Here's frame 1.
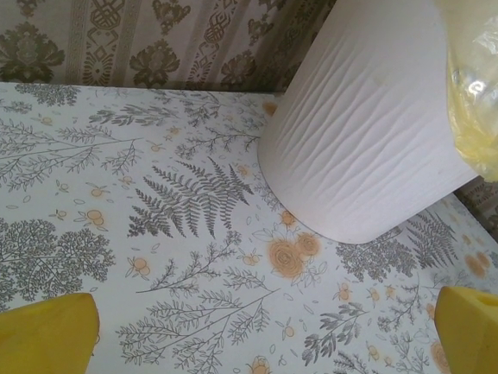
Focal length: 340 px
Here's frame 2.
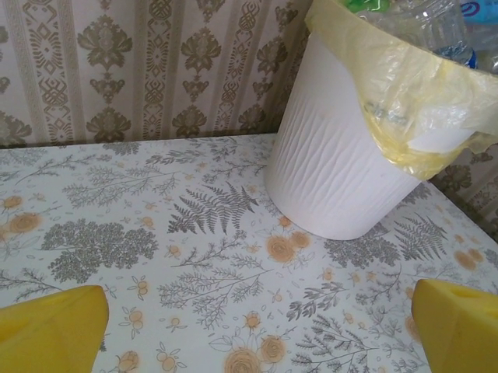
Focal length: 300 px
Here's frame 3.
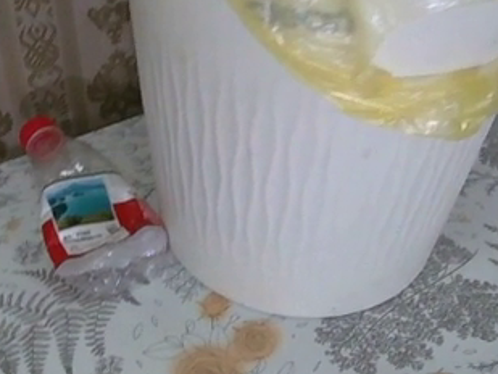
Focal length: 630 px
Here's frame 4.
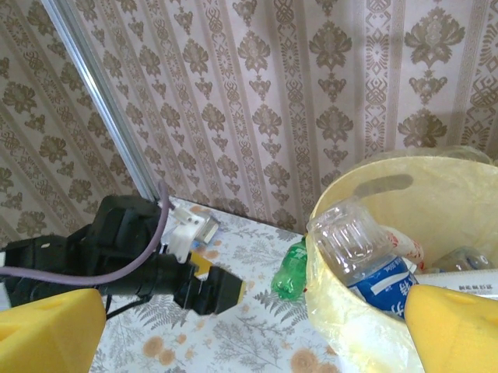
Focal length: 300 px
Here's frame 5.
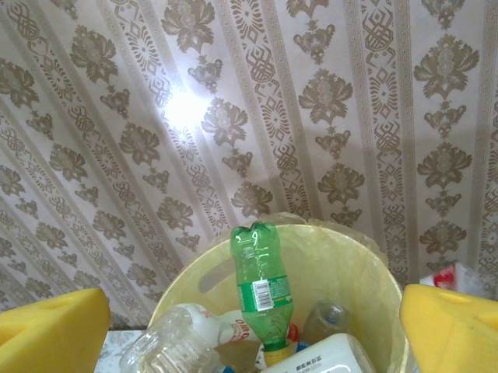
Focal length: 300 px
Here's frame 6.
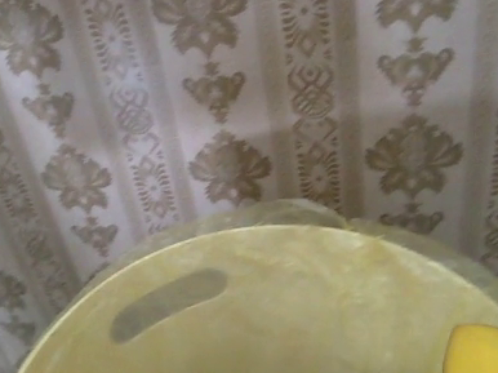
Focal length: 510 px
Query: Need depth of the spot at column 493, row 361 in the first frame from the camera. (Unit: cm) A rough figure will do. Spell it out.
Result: seven centimetres
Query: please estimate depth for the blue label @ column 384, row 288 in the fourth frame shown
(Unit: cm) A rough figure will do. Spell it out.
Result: twenty-seven centimetres
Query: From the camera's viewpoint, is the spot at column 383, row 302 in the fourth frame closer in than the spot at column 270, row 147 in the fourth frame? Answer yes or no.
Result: yes
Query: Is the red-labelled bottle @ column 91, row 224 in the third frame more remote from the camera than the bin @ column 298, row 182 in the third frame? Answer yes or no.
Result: yes
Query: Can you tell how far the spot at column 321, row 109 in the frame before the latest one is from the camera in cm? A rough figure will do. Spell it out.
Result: forty centimetres
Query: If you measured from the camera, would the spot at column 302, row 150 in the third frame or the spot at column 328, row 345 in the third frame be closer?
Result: the spot at column 302, row 150 in the third frame
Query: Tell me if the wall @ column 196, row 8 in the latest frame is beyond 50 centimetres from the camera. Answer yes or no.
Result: no
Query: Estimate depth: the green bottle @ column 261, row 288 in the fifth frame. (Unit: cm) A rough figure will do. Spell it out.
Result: thirty-four centimetres
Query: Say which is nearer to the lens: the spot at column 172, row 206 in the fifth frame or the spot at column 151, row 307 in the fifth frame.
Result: the spot at column 172, row 206 in the fifth frame
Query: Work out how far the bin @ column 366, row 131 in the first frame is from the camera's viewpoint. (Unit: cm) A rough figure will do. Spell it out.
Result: thirty centimetres
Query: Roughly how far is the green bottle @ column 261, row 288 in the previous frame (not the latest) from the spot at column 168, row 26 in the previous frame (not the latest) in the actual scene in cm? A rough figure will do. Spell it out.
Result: thirty-three centimetres
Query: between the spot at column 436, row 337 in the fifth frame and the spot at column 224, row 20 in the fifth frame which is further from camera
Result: the spot at column 224, row 20 in the fifth frame
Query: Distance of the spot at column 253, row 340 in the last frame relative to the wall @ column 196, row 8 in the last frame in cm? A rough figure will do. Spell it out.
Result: twenty-four centimetres
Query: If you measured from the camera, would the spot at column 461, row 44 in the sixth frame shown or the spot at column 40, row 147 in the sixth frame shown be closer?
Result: the spot at column 461, row 44 in the sixth frame shown
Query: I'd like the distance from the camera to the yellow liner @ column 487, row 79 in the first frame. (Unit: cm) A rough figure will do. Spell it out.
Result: twenty-three centimetres
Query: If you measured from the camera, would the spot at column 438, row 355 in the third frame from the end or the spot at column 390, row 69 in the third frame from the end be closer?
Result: the spot at column 438, row 355 in the third frame from the end
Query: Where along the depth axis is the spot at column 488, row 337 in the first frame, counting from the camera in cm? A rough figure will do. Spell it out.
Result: seven centimetres
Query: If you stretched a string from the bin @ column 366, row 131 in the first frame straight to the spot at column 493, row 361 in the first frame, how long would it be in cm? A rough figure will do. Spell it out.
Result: twenty-six centimetres
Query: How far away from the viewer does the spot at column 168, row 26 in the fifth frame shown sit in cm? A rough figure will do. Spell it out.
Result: thirty-seven centimetres
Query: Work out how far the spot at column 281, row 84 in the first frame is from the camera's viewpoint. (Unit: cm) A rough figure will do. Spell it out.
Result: sixty-two centimetres
